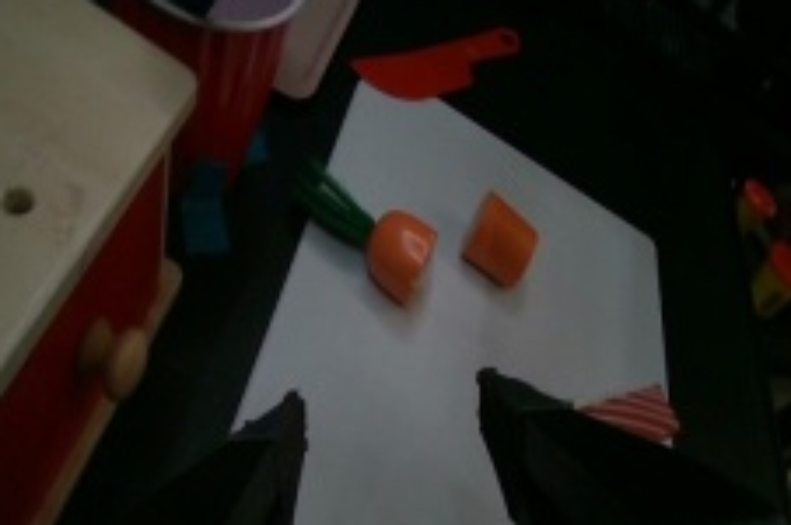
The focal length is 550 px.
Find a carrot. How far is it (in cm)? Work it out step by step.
Location: (502, 246)
Edges: (473, 222), (531, 261)
Apparent span = sqrt((531 - 473)^2 + (261 - 222)^2) = 70 px
Real span ≈ 4.3 cm
Distance from the camera = focal length * real span / apparent span = 550 * 4.3 / 70 = 33.8 cm
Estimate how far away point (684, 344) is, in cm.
42.5
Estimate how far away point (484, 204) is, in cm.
35.8
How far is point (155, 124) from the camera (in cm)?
19.1
